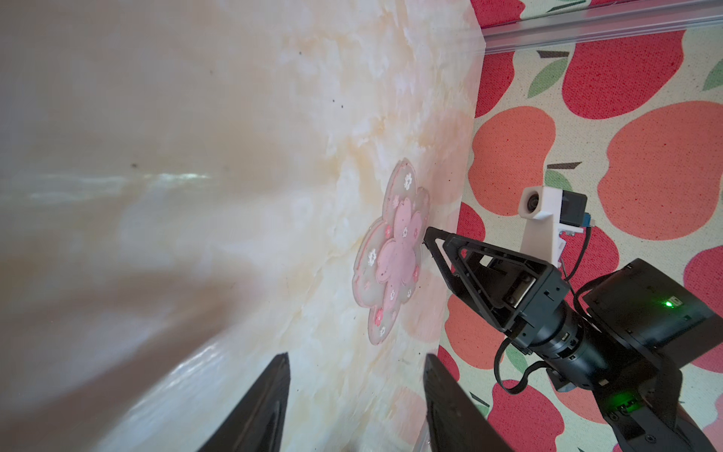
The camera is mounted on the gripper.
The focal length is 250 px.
- Along the approach direction, how far is the pink flower-shaped coaster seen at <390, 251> past the fingertips? Round it.
- About 0.13 m.
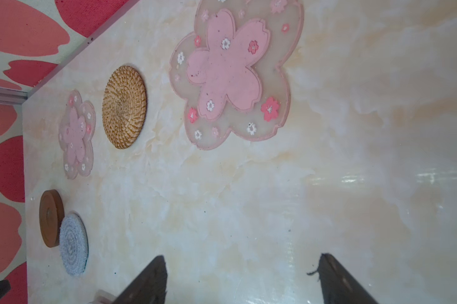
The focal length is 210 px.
- Along the approach direction, how far is the rattan coaster seen at <125, 98> past the fingertips? Round it.
- About 0.23 m.
